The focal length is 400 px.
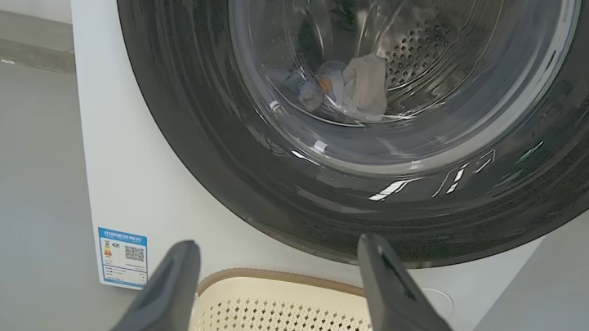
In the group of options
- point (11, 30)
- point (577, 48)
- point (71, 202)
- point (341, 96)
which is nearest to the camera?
point (577, 48)

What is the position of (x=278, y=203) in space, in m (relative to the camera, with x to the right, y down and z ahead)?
(-0.017, 0.040, 0.413)

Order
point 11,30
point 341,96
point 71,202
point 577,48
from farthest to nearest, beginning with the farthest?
1. point 11,30
2. point 71,202
3. point 341,96
4. point 577,48

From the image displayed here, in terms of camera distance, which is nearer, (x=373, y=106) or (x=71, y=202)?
(x=373, y=106)

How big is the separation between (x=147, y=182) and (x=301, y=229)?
0.596 ft

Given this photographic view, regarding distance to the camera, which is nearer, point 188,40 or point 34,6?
point 188,40

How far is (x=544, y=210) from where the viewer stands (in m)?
0.37

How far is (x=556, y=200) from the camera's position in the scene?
362 millimetres

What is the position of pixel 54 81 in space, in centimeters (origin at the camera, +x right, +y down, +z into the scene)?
(-59.4, -20.8, 97.0)

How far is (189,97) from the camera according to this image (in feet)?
1.20

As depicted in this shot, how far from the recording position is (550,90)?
0.36m

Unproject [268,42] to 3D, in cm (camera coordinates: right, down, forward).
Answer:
(-2.7, -12.2, 40.0)

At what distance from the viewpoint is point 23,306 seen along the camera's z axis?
503mm

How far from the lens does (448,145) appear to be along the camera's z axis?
0.41m

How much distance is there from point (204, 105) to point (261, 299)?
0.873 feet

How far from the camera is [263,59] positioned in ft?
1.32

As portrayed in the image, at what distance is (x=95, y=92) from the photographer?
15.27 inches

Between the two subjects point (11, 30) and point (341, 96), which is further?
point (11, 30)

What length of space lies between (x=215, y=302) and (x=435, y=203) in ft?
0.93

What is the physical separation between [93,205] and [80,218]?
0.682 feet

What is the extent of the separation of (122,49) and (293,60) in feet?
0.55

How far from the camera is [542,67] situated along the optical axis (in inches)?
14.12

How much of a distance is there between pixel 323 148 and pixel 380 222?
99 millimetres
